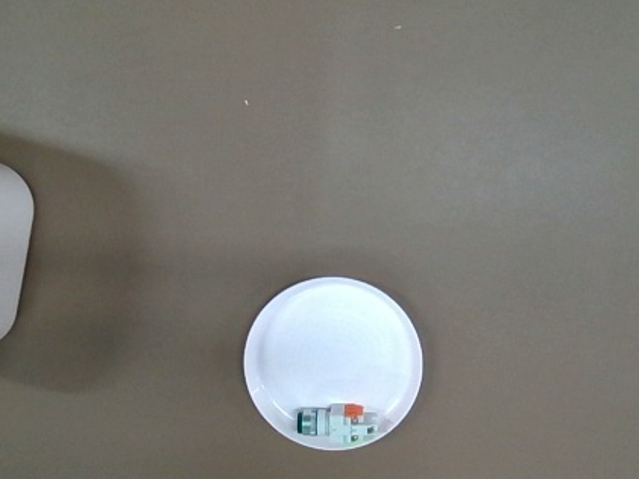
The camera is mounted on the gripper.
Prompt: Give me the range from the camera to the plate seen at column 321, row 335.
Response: approximately 61.4 cm

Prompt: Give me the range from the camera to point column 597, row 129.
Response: approximately 57.9 cm

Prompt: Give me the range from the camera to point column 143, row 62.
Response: approximately 61.9 cm

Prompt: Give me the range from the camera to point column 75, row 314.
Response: approximately 64.3 cm

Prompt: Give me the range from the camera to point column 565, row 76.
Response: approximately 57.9 cm

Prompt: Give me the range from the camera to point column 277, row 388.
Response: approximately 62.0 cm

